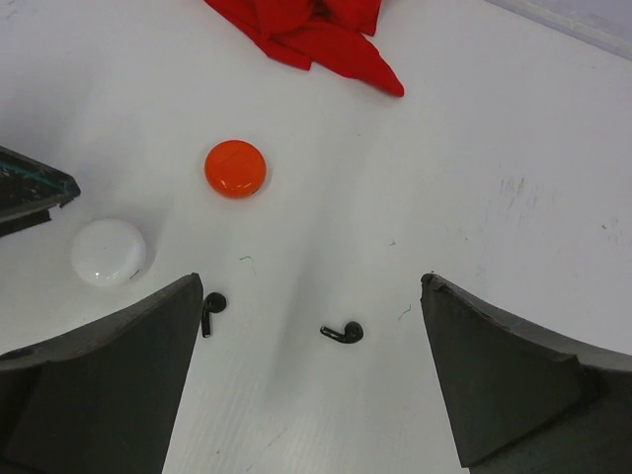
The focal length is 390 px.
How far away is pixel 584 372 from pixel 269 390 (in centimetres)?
24.4

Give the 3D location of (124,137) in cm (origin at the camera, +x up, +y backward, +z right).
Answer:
(8.3, -31.4, -15.7)

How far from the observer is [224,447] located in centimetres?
25.8

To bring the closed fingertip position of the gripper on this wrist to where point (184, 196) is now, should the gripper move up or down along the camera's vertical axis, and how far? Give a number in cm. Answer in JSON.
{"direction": "up", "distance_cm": 5.1}

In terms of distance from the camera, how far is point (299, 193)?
328 mm

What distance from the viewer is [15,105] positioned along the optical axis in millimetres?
306

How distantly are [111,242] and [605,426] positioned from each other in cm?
28.5

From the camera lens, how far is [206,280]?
291 millimetres

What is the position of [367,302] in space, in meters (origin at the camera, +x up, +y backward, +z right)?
(-0.052, -0.310, 0.042)

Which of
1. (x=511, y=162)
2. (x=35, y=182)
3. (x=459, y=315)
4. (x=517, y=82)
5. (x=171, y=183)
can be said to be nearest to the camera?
(x=459, y=315)

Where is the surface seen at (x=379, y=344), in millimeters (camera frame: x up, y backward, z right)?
(-83, -301, 50)

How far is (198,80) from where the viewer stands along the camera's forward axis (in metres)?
0.345

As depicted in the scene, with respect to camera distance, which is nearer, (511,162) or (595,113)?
(511,162)

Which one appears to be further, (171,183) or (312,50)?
(312,50)

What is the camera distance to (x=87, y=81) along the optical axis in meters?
0.324

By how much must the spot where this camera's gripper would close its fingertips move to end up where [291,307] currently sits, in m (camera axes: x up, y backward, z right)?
(-0.036, -0.147, -0.017)

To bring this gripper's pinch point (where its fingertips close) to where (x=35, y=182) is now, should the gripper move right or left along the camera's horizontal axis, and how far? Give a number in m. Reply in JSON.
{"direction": "left", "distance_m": 0.136}

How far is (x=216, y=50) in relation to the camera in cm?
35.8

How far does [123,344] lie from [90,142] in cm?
27.8

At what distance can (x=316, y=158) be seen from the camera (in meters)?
0.342

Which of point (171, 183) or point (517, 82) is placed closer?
point (171, 183)

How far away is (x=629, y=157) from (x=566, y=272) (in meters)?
0.174

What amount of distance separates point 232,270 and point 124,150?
13.3cm

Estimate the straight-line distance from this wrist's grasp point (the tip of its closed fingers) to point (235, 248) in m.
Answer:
0.166

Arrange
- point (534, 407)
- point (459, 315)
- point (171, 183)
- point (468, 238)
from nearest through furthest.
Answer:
1. point (534, 407)
2. point (459, 315)
3. point (171, 183)
4. point (468, 238)

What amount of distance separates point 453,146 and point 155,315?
0.343 metres

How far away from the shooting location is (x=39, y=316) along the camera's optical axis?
0.262 m
